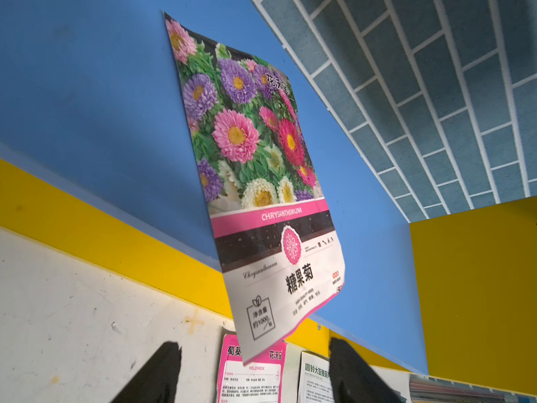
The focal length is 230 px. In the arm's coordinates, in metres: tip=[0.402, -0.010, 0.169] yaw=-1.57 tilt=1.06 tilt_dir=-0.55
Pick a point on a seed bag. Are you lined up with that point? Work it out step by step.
Seed bag: at (252, 174)
Spot straight below the gripper: (241, 341)
Gap right in the picture ≈ 0.008 m
Gap up in the picture ≈ 0.084 m
Picture right, in the arm's axes = (cos(yaw), sin(yaw)) = (cos(-1.57), sin(-1.57)) = (0.001, -1.000)
Picture up, in the arm's axes = (-sin(yaw), cos(yaw)) = (1.000, 0.001)
Move = gap right × picture right + gap up × picture up = 0.008 × (0.001, -1.000) + 0.084 × (1.000, 0.001) = (0.084, -0.008) m
New position = tip + move = (0.402, -0.010) + (0.084, -0.008) = (0.486, -0.018) m
Length of the move = √(0.084² + (-0.008)²) = 0.084 m
Lined up (within 0.02 m)? 0.084 ≥ 0.02, so no
